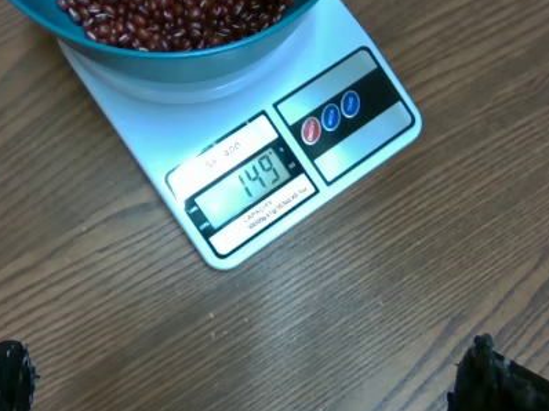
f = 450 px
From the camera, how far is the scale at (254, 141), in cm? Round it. About 25 cm from the camera.
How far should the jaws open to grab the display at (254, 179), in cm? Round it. Around 2 cm across.
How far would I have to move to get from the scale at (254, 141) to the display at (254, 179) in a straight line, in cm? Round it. I'd say 2 cm.
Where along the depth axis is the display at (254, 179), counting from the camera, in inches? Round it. It's roughly 10 in from the lens.
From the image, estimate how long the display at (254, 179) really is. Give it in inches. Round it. My estimate is 2 in.
